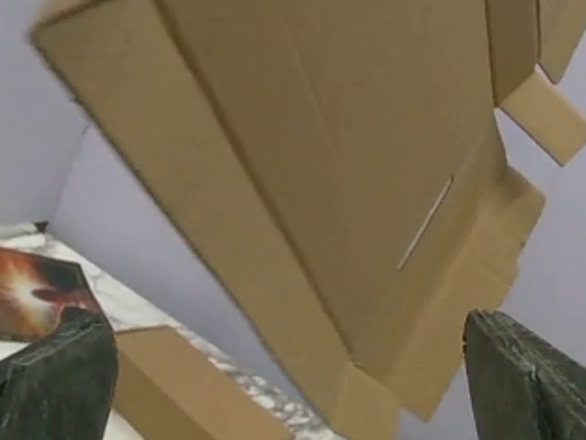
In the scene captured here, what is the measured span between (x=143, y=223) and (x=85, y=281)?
0.137 m

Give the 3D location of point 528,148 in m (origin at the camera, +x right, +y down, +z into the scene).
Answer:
(0.256, -0.077, 0.785)

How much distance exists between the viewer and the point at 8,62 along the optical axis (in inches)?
31.54

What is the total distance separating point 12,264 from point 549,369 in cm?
77.2

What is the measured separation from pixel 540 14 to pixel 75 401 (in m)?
0.252

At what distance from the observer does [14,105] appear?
0.841m

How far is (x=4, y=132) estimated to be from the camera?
33.36 inches

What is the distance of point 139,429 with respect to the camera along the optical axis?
654mm

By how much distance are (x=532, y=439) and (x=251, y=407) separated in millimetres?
609

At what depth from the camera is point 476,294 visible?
1.047 feet

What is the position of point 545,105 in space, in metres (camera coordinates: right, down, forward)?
(0.112, -0.051, 0.322)

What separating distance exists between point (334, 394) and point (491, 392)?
0.443ft

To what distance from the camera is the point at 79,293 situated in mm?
819

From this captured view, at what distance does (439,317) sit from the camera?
0.307m

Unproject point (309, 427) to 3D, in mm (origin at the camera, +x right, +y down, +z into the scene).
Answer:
(19, 230, 807)

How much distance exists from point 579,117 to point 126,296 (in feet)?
2.209

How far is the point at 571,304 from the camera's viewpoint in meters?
0.782

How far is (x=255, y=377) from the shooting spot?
863 millimetres
